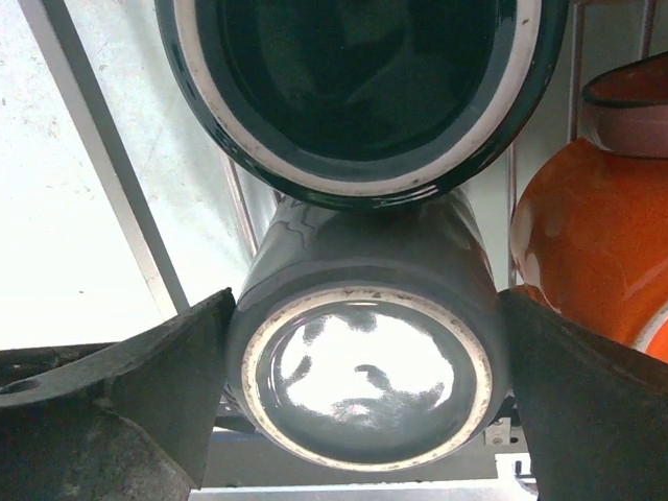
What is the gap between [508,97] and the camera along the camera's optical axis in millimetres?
86

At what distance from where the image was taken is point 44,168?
261mm

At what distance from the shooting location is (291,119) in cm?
9.6

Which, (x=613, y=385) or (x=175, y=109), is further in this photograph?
(x=175, y=109)

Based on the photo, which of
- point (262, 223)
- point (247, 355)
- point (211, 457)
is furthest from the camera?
point (211, 457)

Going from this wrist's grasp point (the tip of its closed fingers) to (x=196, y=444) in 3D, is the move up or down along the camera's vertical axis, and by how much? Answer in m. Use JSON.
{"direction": "down", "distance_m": 0.032}

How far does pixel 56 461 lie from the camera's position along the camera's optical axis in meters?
0.067

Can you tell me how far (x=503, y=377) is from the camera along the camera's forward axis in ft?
0.382

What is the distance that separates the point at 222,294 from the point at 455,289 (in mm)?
72

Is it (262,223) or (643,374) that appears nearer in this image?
(643,374)

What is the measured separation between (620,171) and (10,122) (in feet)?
0.941

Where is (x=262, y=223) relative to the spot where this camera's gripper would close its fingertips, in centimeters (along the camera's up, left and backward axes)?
(3.2, 5.1, -10.8)

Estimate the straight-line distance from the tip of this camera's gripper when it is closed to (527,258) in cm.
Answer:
6.6

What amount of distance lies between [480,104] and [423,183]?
0.020 meters

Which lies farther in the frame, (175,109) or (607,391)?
(175,109)

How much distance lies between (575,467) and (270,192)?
19.3 cm

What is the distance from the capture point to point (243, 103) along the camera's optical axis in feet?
0.313

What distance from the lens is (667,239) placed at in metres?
0.106

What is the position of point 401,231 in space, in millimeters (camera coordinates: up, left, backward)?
(5, -19, -122)

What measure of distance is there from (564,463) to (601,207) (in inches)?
2.99

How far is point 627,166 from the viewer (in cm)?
13.0

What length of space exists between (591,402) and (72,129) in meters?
0.265

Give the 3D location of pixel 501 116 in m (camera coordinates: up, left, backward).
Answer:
(0.027, -0.034, -0.088)

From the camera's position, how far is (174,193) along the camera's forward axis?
0.841 ft

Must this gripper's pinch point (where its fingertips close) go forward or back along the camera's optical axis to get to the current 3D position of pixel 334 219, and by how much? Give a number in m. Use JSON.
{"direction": "back", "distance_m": 0.020}

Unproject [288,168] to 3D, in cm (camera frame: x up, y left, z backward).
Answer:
(1.8, 1.0, -10.0)

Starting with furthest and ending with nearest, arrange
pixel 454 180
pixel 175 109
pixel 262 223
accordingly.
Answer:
pixel 262 223 > pixel 175 109 > pixel 454 180
